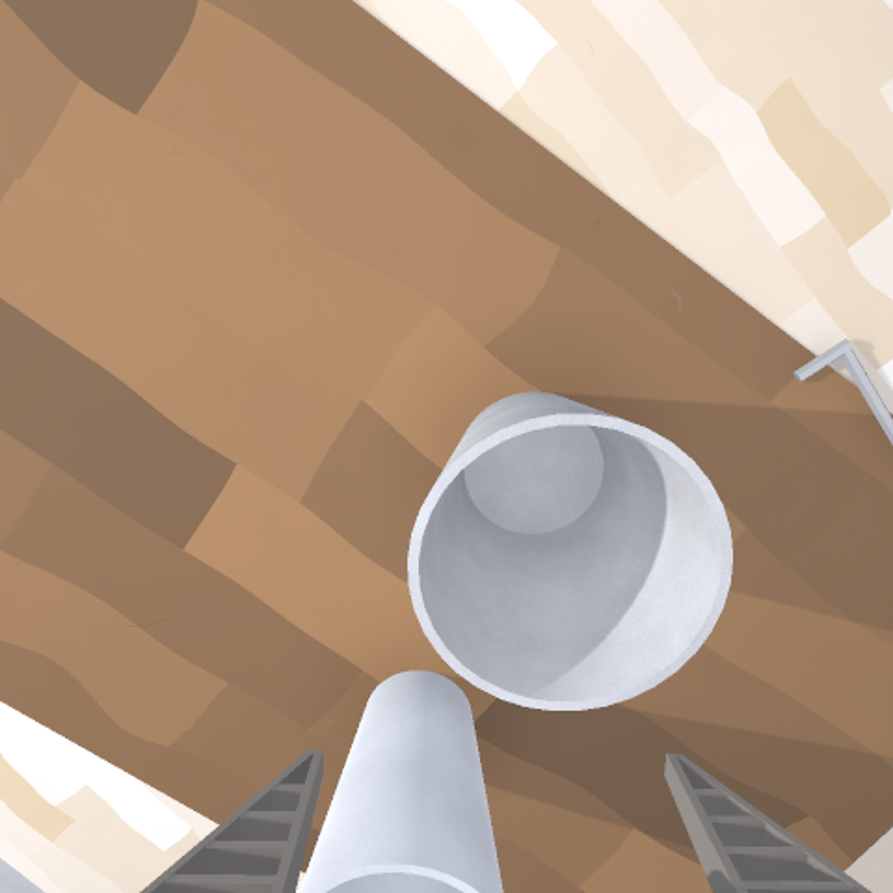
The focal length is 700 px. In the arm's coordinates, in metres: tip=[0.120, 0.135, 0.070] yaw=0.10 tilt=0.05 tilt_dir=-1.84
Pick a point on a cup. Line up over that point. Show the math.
Cup: at (568, 555)
Spot straight below the gripper: (475, 500)
Error right in the image ≈ 0.035 m
Error up in the image ≈ -0.015 m
Image right, in the arm's axes = (cos(yaw), sin(yaw)) = (cos(0.10), sin(0.10)) = (0.995, 0.100)
Image up, in the arm's axes = (-sin(yaw), cos(yaw)) = (-0.100, 0.995)
Move = error right × image right + error up × image up = 0.035 × (0.995, 0.100) + (-0.015) × (-0.100, 0.995) = (0.036, -0.011) m
New position = tip + move = (0.120, 0.135) + (0.036, -0.011) = (0.156, 0.124) m
Distance to move = √(0.036² + (-0.011)²) = 0.038 m
Lined up to begin with (within 0.02 m)? 0.038 ≥ 0.02, so no
